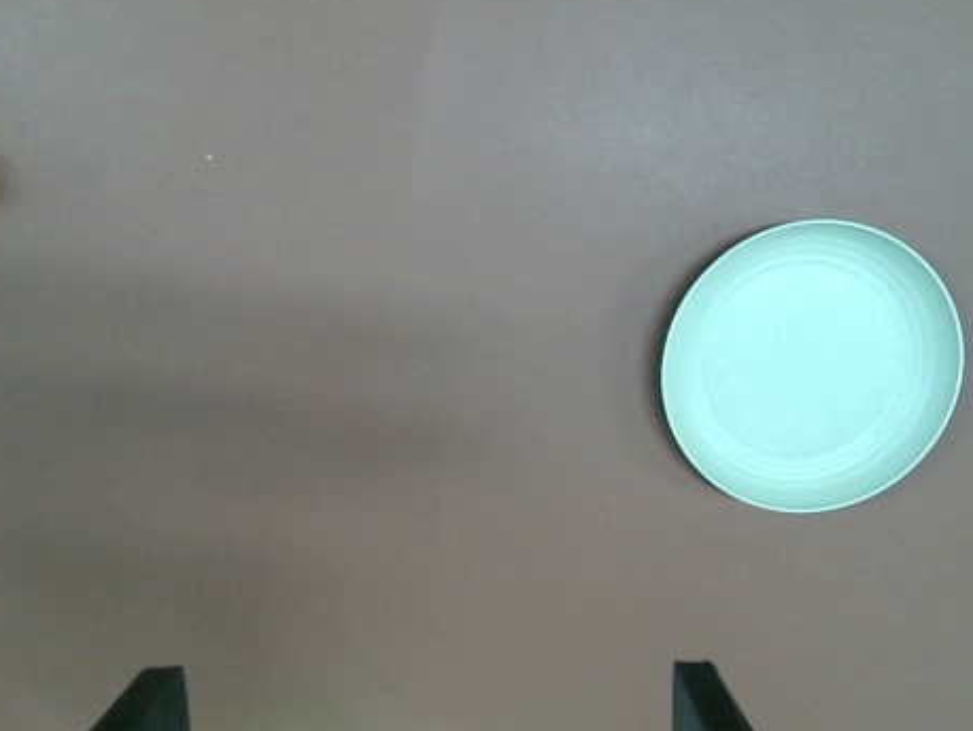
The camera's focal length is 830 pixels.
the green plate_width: 226 millimeters
